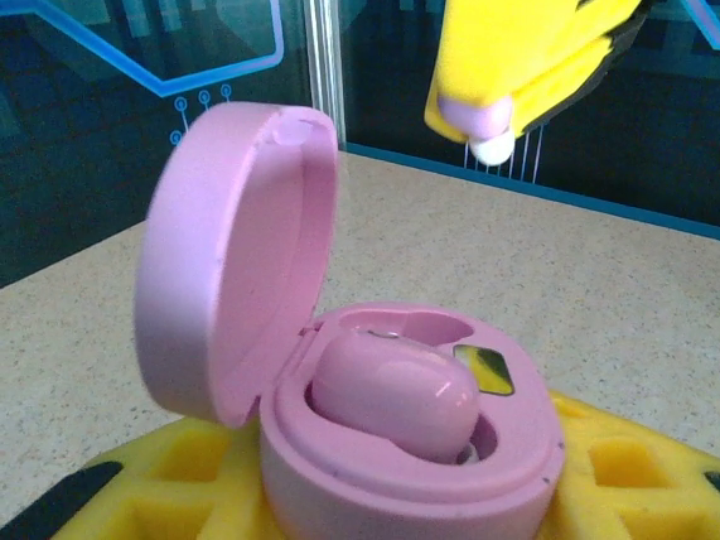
Input: Were the photo printed and hung upside down on a wall, which of the earbud at pixel (396,389) or the lid would be seen nearer the floor?
Output: The lid.
Input: In a top-bottom mirrored copy of this photo, which side shows the lid, right or left?
Output: Left.
Input: Suppose the lid gets flicked horizontally so it crosses the whole picture before leaving. Does it go left or right?
Output: Right.
